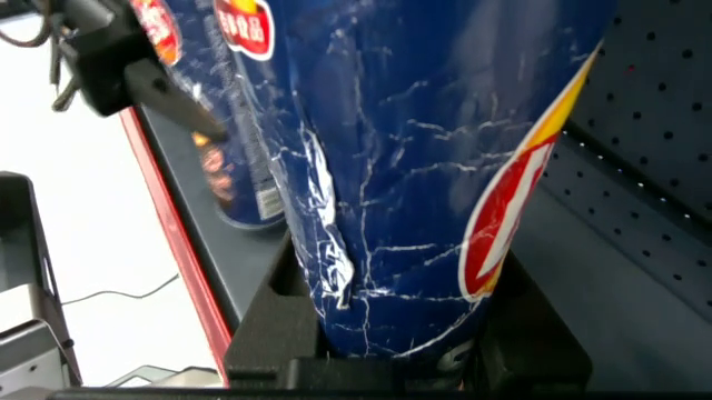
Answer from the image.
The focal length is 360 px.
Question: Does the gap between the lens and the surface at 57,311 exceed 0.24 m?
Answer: yes

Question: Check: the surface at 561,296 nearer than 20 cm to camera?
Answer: no

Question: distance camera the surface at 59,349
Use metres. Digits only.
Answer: 0.402

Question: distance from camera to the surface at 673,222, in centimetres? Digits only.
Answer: 22.8

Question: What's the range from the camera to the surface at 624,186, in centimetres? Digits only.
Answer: 24.5

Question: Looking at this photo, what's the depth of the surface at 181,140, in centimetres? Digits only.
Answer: 34.0

